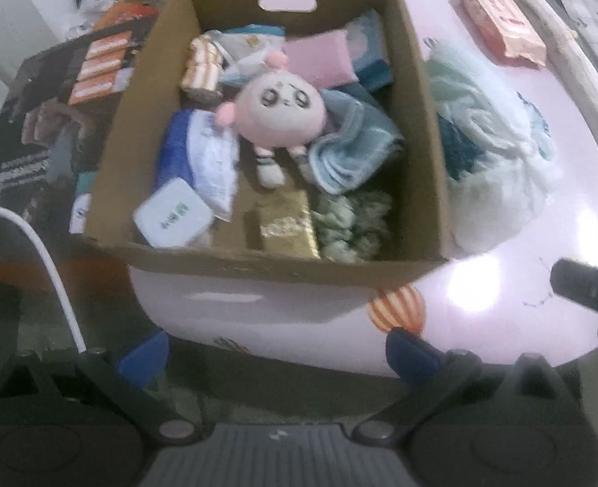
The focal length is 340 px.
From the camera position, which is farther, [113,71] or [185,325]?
[113,71]

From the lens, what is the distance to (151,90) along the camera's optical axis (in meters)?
0.31

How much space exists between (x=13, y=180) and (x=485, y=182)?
0.69 metres

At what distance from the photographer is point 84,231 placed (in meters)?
0.23

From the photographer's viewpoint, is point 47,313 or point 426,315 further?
point 47,313

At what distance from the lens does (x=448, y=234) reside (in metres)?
0.24

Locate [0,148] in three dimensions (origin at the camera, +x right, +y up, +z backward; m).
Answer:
(-0.580, 0.190, -0.450)

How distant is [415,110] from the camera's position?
290mm

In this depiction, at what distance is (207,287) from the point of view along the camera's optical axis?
0.34 m

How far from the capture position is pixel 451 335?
32.6 cm

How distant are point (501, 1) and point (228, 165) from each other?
2.001 feet

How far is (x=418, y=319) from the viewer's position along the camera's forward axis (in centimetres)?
32.8

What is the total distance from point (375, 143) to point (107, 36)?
60.8cm

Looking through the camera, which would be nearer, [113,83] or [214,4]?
[214,4]

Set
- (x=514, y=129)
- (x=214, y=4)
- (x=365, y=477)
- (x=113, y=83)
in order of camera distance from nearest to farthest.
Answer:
(x=365, y=477), (x=514, y=129), (x=214, y=4), (x=113, y=83)

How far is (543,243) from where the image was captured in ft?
1.17

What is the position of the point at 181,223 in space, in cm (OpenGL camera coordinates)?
(-10.4, 1.8, -29.0)

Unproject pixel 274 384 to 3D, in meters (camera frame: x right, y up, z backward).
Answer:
(-0.061, -0.358, -0.813)

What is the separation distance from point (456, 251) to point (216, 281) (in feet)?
0.86

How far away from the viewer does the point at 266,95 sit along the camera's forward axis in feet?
1.03

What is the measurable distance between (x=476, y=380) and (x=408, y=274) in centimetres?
18.6

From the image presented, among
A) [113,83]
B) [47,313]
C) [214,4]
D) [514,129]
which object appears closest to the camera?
[514,129]

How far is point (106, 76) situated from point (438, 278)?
2.008 ft
